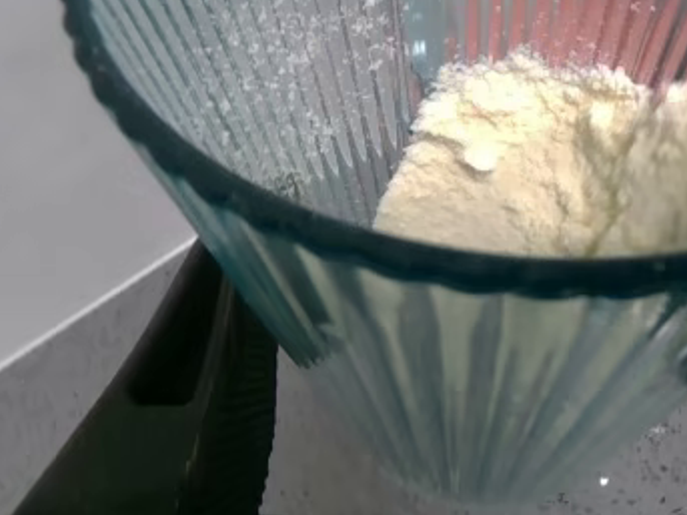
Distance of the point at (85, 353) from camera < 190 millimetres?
no

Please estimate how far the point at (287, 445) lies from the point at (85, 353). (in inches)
6.7 inches

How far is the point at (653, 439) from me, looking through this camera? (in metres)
0.296 metres

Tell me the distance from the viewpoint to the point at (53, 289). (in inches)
17.8 inches

